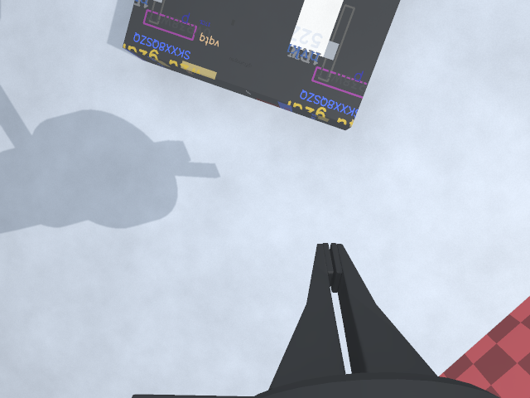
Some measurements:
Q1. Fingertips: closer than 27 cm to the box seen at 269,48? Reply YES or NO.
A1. YES

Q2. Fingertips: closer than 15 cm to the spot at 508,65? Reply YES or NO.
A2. NO

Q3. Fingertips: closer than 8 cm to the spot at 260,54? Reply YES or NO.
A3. NO

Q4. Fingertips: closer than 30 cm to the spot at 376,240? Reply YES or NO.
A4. YES

